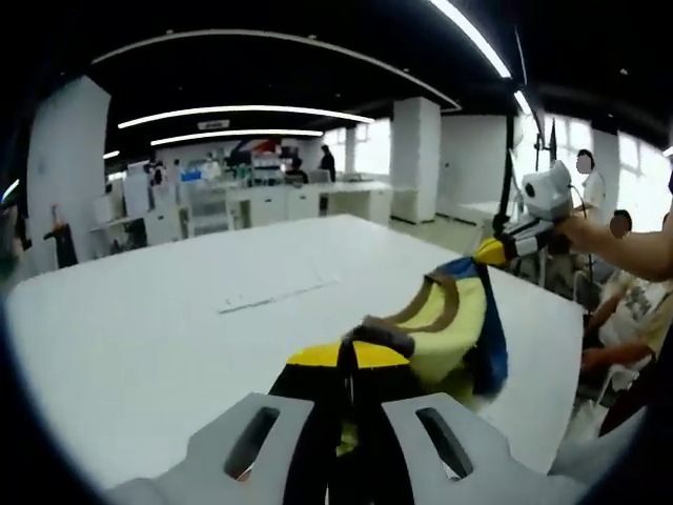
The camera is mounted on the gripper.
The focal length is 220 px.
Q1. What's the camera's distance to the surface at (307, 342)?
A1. 0.340m.

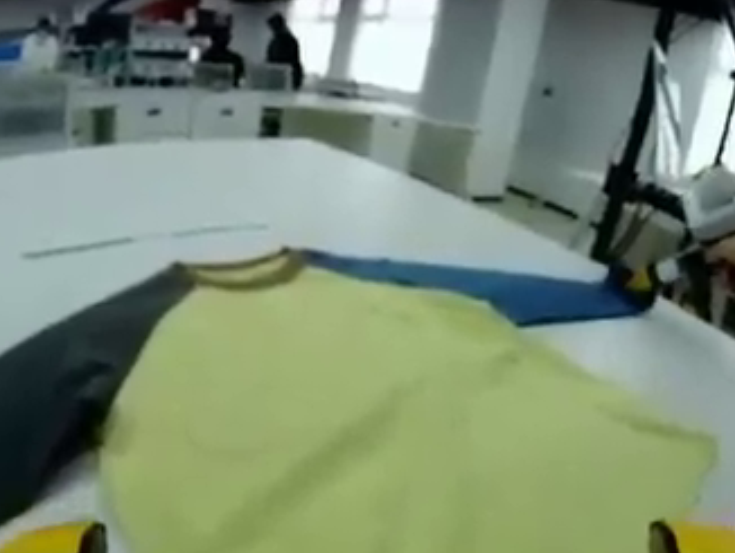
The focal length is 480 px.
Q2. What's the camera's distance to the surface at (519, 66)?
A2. 4.163m.

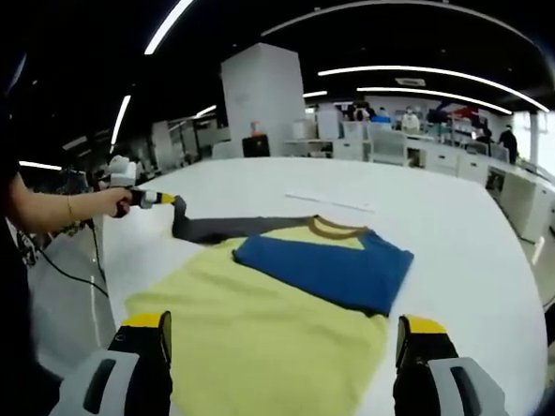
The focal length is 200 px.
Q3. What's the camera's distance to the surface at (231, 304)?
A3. 0.256m.

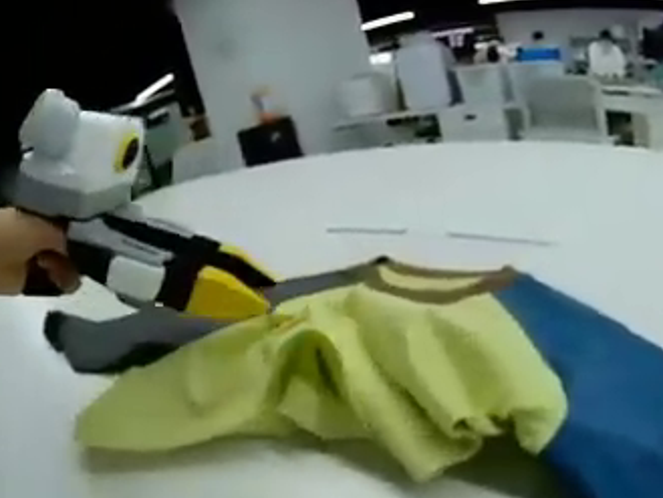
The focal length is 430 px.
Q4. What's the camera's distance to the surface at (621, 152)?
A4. 0.659m.

